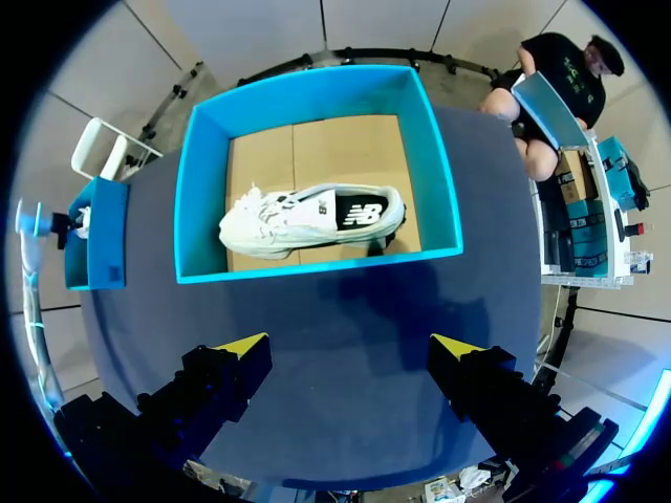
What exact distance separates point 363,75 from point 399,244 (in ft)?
0.968

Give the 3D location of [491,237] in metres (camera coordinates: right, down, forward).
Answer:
(0.282, -0.041, 0.376)

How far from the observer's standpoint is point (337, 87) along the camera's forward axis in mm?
285

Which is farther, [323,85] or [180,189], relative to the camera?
[323,85]

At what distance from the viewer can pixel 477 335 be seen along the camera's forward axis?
0.370 meters

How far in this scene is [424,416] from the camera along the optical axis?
36.5cm

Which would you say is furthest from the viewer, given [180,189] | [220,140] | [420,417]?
[420,417]

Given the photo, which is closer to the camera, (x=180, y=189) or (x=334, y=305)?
(x=180, y=189)

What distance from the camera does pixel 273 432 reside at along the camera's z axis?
0.364 meters

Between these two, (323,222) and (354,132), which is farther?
(354,132)

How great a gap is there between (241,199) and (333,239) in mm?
160

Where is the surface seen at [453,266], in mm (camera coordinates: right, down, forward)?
(190, 16, 374)

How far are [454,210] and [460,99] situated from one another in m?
1.599

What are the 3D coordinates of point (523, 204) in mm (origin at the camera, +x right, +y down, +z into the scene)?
(396, -121, 377)

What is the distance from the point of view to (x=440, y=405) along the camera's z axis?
36.6cm

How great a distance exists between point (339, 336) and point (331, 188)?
249 millimetres

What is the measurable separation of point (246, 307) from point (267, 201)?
0.206 meters

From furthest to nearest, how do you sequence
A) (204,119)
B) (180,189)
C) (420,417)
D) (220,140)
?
(420,417), (220,140), (204,119), (180,189)

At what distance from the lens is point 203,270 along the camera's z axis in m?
0.294

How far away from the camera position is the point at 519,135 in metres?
0.790

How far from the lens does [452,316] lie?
1.219ft

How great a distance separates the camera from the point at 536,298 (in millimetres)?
372

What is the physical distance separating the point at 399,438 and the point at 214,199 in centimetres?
62.3
